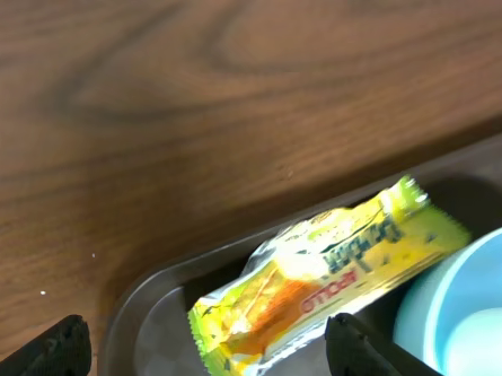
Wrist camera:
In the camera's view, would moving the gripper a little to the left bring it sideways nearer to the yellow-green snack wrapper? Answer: no
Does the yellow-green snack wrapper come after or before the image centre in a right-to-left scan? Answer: before
